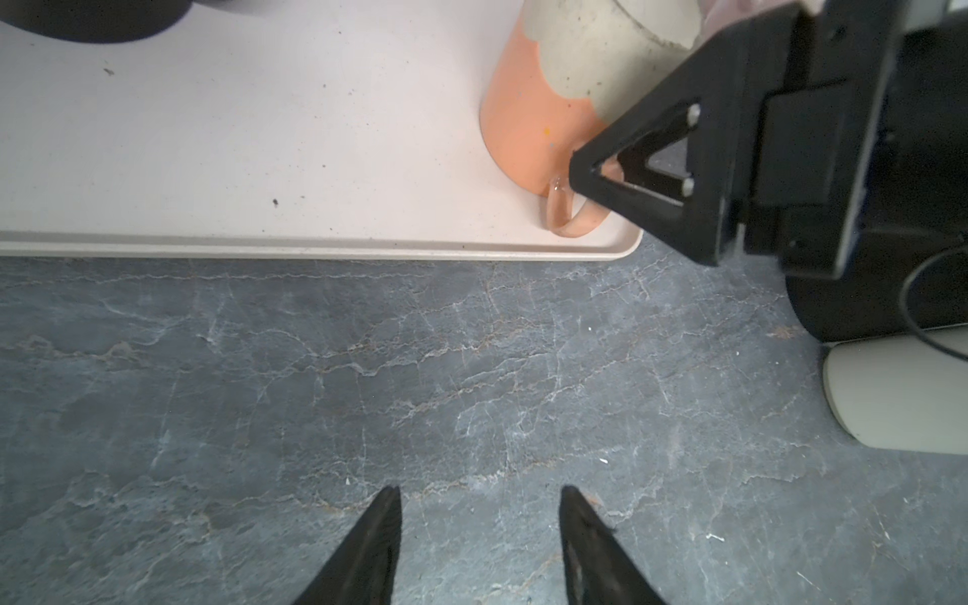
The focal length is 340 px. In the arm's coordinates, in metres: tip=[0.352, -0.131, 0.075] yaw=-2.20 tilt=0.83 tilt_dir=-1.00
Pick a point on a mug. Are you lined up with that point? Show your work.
Mug: at (528, 120)
Going straight down, the gripper lands at: (420, 469)
Offset right in the picture ≈ 0.041 m
Offset up in the picture ≈ 0.162 m
Picture right, in the arm's axes = (cos(yaw), sin(yaw)) = (cos(-2.20), sin(-2.20)) = (-0.589, -0.808)
Picture up, in the arm's axes = (-sin(yaw), cos(yaw)) = (0.808, -0.589)
Move = offset right × picture right + offset up × picture up = 0.041 × (-0.589, -0.808) + 0.162 × (0.808, -0.589) = (0.107, -0.129) m
Target = tip + move = (0.352, -0.131) + (0.107, -0.129) = (0.459, -0.260) m
Distance to move = √(0.107² + (-0.129)²) = 0.168 m
Lined up (within 0.02 m)? 0.168 ≥ 0.02, so no
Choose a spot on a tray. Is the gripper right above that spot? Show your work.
Tray: at (314, 251)
Going straight down, the gripper lands at: (420, 469)
Offset right in the picture ≈ -0.056 m
Offset up in the picture ≈ 0.088 m
Picture right, in the arm's axes = (cos(yaw), sin(yaw)) = (cos(-2.20), sin(-2.20)) = (-0.589, -0.808)
Picture up, in the arm's axes = (-sin(yaw), cos(yaw)) = (0.808, -0.589)
Move = offset right × picture right + offset up × picture up = -0.056 × (-0.589, -0.808) + 0.088 × (0.808, -0.589) = (0.104, -0.007) m
Target = tip + move = (0.352, -0.131) + (0.104, -0.007) = (0.456, -0.138) m
Distance to move = √(0.104² + (-0.007)²) = 0.104 m
Lined up (within 0.02 m)? 0.104 ≥ 0.02, so no
